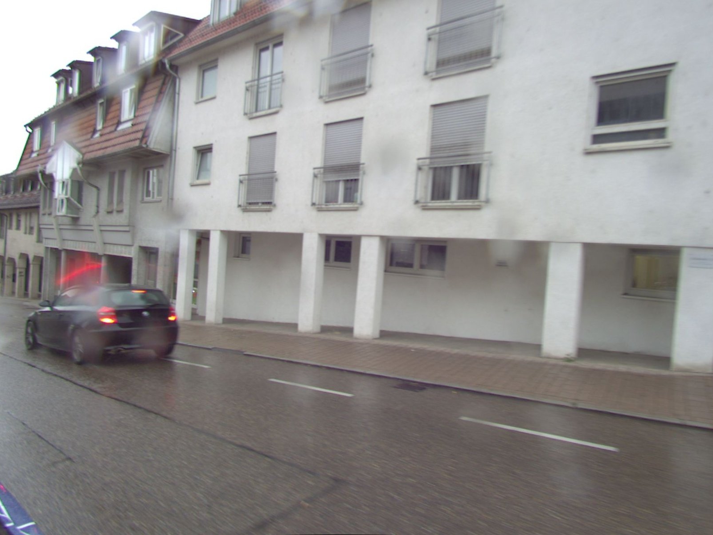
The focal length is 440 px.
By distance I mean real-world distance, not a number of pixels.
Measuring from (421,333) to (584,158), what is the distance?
5508 millimetres

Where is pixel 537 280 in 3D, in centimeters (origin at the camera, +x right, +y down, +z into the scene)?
(391, 27, 977)

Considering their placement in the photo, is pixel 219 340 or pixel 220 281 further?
pixel 220 281

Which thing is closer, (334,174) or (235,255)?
(334,174)

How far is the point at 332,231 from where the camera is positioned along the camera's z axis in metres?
11.3

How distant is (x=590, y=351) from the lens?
9008 mm

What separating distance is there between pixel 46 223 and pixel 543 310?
26.3 m

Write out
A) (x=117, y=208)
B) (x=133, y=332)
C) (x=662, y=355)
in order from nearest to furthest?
(x=133, y=332) < (x=662, y=355) < (x=117, y=208)

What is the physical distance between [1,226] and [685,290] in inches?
1806

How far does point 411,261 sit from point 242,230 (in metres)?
5.35

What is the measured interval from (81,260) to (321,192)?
25.3m

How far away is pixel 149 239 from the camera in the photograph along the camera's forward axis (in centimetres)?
1711

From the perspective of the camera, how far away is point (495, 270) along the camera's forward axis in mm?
10337

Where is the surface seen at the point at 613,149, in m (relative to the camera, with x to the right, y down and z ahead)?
(4.26, -1.91, 7.52)

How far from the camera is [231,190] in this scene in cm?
1386

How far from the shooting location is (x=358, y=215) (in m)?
10.8

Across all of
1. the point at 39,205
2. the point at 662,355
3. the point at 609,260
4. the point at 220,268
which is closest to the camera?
the point at 662,355

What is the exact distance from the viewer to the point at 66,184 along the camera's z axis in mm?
20719

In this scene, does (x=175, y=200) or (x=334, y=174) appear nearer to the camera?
(x=334, y=174)

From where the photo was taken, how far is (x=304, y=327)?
11.8m

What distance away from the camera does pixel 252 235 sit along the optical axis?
614 inches

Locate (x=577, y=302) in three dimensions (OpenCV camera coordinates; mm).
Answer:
(3830, 583, 7856)

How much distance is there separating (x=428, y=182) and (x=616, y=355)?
16.3 ft
